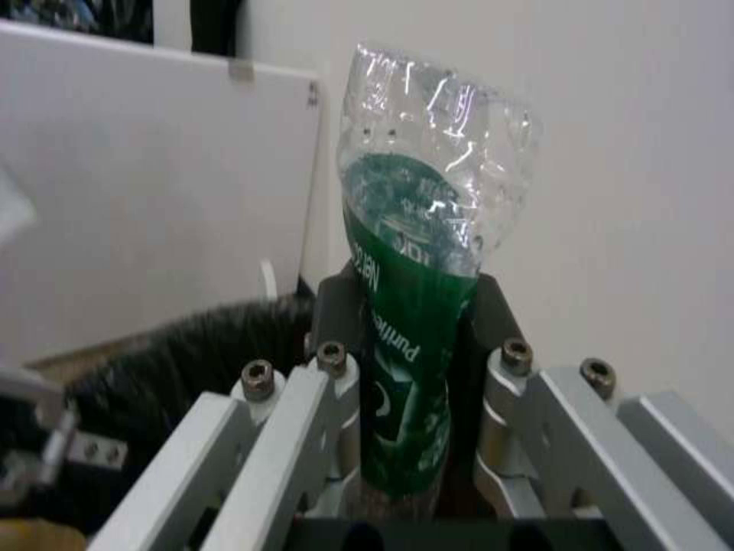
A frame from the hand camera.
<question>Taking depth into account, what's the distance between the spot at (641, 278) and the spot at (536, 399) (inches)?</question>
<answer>17.0 inches</answer>
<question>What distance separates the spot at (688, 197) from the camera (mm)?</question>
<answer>376 millimetres</answer>
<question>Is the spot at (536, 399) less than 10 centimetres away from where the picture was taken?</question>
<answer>yes</answer>
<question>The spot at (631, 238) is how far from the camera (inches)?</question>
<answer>16.3 inches</answer>
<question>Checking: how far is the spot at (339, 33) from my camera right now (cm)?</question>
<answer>73.6 centimetres</answer>
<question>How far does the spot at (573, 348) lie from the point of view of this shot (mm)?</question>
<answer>474 millimetres</answer>
